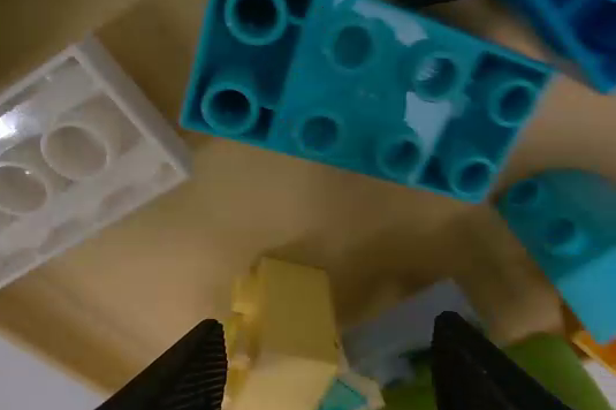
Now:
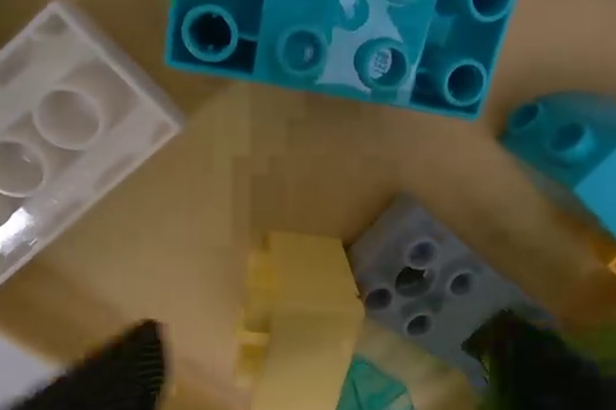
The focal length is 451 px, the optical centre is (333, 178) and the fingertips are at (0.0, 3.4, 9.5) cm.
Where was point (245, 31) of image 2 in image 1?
[265, 100]
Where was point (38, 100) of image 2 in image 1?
[49, 134]
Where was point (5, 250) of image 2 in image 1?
[2, 260]
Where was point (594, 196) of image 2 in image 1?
[572, 292]
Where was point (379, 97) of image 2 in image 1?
[389, 177]
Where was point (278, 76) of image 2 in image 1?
[292, 150]
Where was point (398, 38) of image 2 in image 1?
[416, 131]
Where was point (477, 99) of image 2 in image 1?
[481, 192]
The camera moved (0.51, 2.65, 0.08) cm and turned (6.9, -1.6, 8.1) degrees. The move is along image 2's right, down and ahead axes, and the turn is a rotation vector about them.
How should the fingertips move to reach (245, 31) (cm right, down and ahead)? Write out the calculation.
In image 1: (265, 100)
Lens distortion: small
Without the rotation = (265, 100) rotated by (-6.9, 1.6, -8.1) degrees = (272, 164)
Shift in y = 164 - 31 = 133 px
Pixels from centre = 164 - 178 = -14 px
Depth = (focal length * move down - pixels from centre * move ahead) / shift = (451 * 2.65 - (-14) * 0.08) / 133 = (1195.15 - (-1.12)) / 133 = 1196.27 / 133 = 9.0 cm
Right of the camera = (x - centre x) * depth / focal length = (245 - 333) * 9.0 / 451 = -1.8 cm
Down from the camera = (y - centre y) * depth / focal length = (31 - 178) * 9.0 / 451 = -2.9 cm
From the fingertips = (right, down, depth) - fingertips = (-1.8, -2.9, 9.0) - (0.0, 3.4, 9.5) = (-1.8, -6.3, -0.5) cm
Is that point where the fingertips would close? no
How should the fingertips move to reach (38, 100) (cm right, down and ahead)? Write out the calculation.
In image 1: (49, 134)
Lens distortion: small
Without the rotation = (49, 134) rotated by (-6.9, 1.6, -8.1) degrees = (67, 227)
Shift in y = 227 - 100 = 127 px
Pixels from centre = 227 - 178 = 49 px
Depth = (focal length * move down - pixels from centre * move ahead) / shift = (451 * 2.65 - 49 * 0.08) / 127 = (1195.15 - 3.92) / 127 = 1191.23 / 127 = 9.4 cm
Right of the camera = (x - centre x) * depth / focal length = (38 - 333) * 9.4 / 451 = -6.1 cm
Down from the camera = (y - centre y) * depth / focal length = (100 - 178) * 9.4 / 451 = -1.6 cm
From the fingertips = (right, down, depth) - fingertips = (-6.1, -1.6, 9.4) - (0.0, 3.4, 9.5) = (-6.1, -5.0, -0.1) cm
Is that point where the fingertips would close? no
